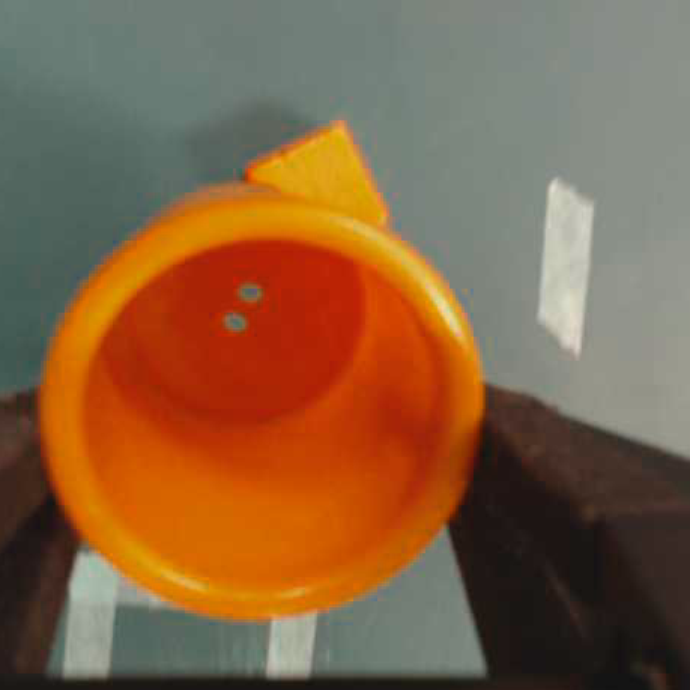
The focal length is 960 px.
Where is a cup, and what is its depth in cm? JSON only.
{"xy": [260, 414], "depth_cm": 16.9}
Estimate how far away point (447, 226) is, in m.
0.23
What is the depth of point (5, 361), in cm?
23.5
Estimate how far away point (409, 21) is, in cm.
22.1
